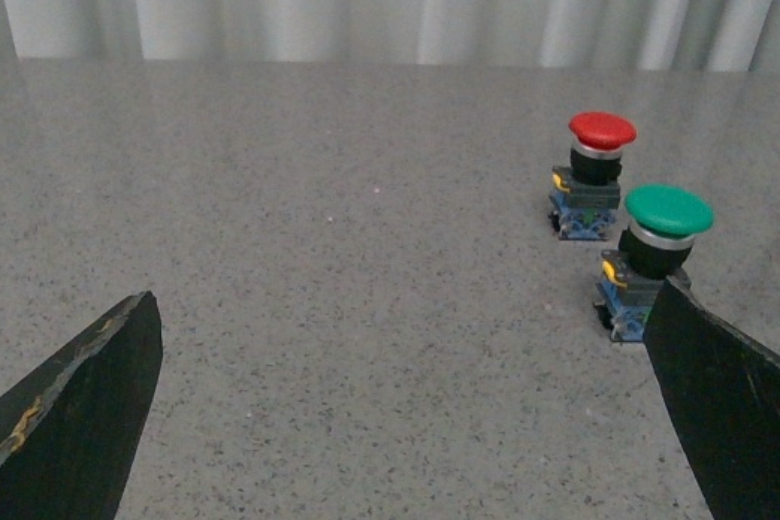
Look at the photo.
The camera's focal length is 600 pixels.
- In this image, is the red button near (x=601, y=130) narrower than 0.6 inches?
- no
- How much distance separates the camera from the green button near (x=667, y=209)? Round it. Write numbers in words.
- eleven inches
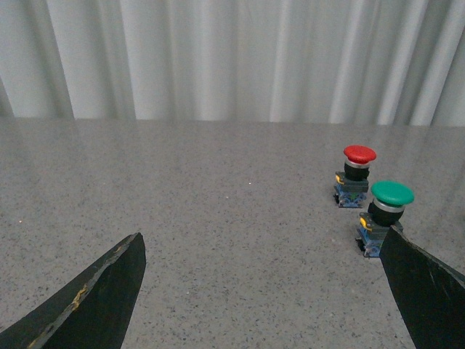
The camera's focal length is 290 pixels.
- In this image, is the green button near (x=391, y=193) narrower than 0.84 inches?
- no
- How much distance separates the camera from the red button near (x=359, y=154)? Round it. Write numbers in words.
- fourteen inches
